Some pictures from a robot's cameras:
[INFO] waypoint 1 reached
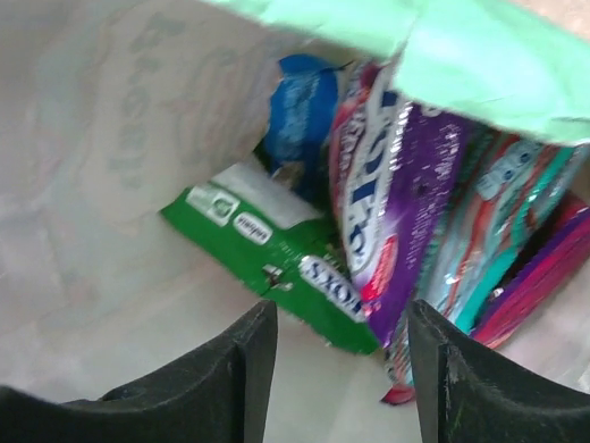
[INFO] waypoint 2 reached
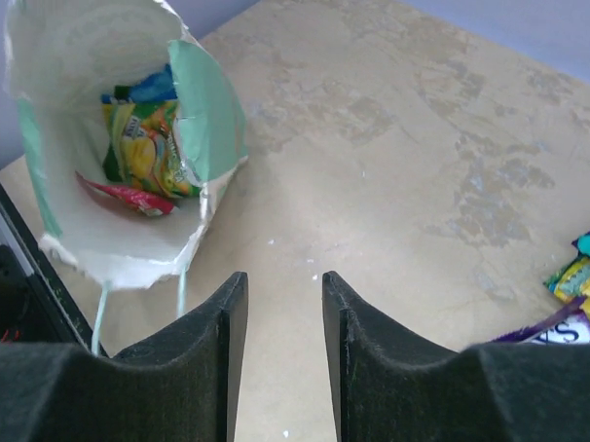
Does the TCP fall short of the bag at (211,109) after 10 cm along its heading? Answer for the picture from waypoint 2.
yep
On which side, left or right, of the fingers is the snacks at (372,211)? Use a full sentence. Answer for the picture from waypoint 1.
The lateral correction needed for the snacks at (372,211) is to the right.
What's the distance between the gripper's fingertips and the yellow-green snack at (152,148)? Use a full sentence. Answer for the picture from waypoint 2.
The yellow-green snack at (152,148) sits 35.3 cm from the gripper's fingertips.
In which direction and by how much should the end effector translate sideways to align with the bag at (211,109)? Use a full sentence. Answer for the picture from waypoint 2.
With respect to the gripper tips, the lateral displacement of the bag at (211,109) is 6.2 cm left.
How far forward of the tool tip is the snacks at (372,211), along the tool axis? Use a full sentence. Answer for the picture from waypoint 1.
Ignoring sideways offset, the snacks at (372,211) are ahead of the fingertips along the gripper's pointing direction by 5.6 cm.
